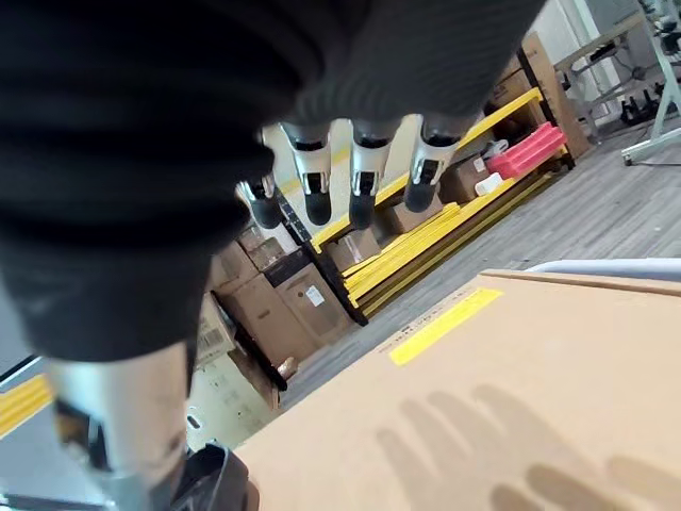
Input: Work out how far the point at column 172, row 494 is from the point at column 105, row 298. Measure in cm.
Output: Somewhere around 8.9 centimetres.
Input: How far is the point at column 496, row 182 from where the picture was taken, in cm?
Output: I'd say 205.9 centimetres.
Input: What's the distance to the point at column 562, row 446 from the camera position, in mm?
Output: Around 165 millimetres.
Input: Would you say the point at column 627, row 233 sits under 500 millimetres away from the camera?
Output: No.
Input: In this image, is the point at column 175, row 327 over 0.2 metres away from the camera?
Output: No.
